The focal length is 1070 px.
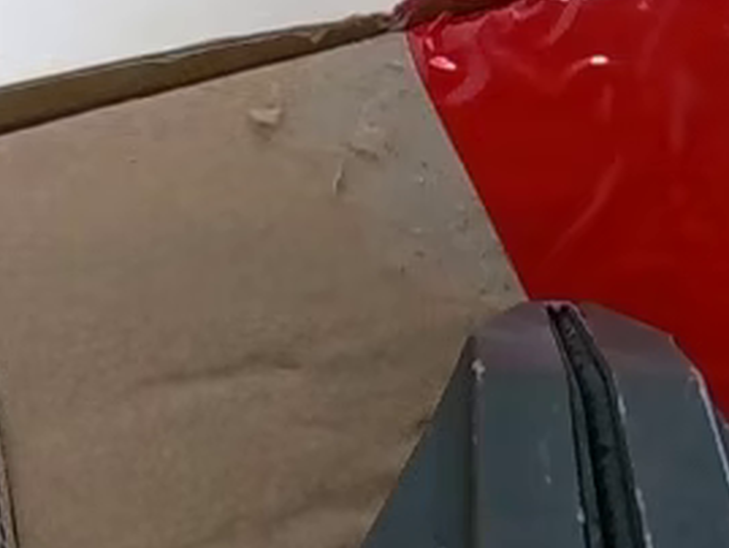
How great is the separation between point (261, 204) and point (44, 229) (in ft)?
0.075

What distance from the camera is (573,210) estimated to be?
4.62 inches

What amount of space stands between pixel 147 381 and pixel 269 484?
1.7 cm

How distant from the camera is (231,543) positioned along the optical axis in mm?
98

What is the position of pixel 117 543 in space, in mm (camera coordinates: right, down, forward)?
(-22, 24, 99)

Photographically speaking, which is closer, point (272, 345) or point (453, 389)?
point (453, 389)

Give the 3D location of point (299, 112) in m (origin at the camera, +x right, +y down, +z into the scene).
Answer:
(-0.007, -0.018, 0.124)

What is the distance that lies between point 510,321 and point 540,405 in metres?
0.011

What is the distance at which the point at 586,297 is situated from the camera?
111mm

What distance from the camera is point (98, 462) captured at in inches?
4.09

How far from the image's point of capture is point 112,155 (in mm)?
123

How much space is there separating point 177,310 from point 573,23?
0.195ft

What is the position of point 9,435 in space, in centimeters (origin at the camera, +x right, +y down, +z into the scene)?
(-3.3, 1.5, 10.5)

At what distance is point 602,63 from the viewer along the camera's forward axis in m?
0.127

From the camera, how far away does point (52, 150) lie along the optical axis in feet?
0.404

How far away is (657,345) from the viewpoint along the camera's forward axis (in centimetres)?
7.7

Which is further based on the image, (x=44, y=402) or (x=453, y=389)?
(x=44, y=402)

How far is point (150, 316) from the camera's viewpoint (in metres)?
0.112

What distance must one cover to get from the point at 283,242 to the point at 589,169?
1.39 inches

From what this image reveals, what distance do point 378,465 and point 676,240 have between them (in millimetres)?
43
